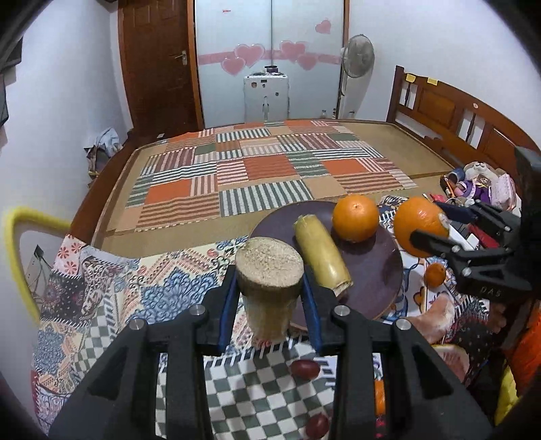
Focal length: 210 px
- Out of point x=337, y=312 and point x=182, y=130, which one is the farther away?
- Point x=182, y=130
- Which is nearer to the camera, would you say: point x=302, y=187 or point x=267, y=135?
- Point x=302, y=187
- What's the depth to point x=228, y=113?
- 180.1 cm
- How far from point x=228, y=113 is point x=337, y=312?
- 206.8 cm
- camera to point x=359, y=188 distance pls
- 68.4 cm
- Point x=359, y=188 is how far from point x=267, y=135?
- 56.6 cm
